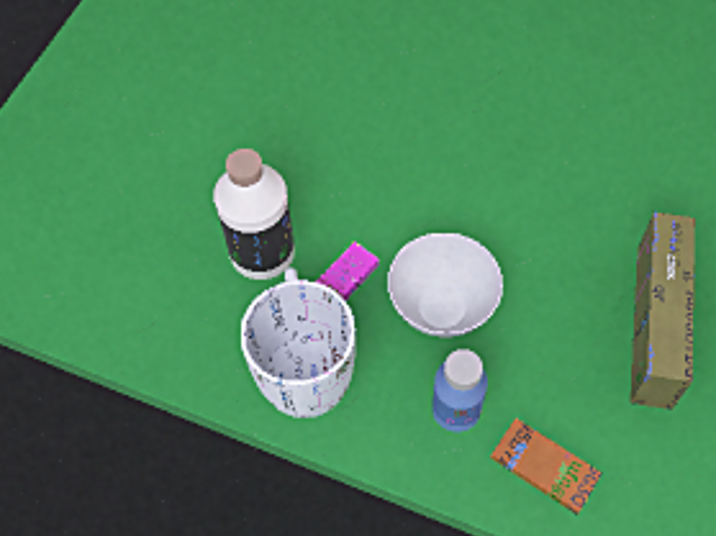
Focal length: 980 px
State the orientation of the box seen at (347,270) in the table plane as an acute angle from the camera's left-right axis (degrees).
~50 deg
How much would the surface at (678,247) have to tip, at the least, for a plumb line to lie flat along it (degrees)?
~90 deg
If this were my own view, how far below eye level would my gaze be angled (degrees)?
~61 deg
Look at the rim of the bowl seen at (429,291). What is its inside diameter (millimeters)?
~99 millimeters
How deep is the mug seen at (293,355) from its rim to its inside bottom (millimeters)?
~92 millimeters
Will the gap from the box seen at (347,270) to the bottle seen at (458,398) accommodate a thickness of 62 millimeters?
yes
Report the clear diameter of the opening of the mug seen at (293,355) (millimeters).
~87 millimeters
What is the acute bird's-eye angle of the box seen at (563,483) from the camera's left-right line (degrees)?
~36 deg
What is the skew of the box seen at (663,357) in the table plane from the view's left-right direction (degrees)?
~79 deg
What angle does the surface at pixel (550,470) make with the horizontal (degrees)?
~1 deg
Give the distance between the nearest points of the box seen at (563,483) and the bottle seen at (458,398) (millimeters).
~27 millimeters
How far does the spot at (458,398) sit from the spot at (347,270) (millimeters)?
~185 millimeters
